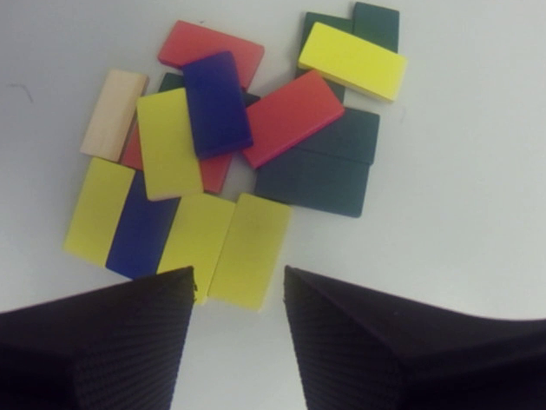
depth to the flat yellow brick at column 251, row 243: 149 millimetres.
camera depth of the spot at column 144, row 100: 149 millimetres.
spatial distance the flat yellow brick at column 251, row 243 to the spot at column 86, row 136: 83 millimetres.
